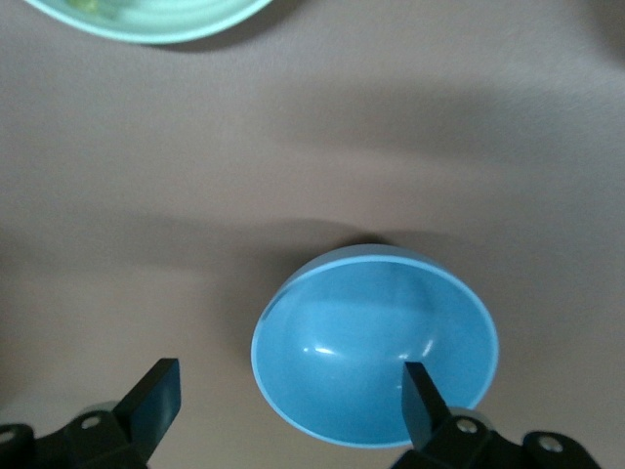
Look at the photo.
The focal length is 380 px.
Q1. If a marble started at the green bowl at x=146, y=21 and rolled straight toward the left edge of the photo, would it cross the photo's centre line?
A1. no

Q2. To push the green bowl at x=146, y=21 off the farther of the photo's left and right edges, which side of it do I poke, left or right?
A2. left

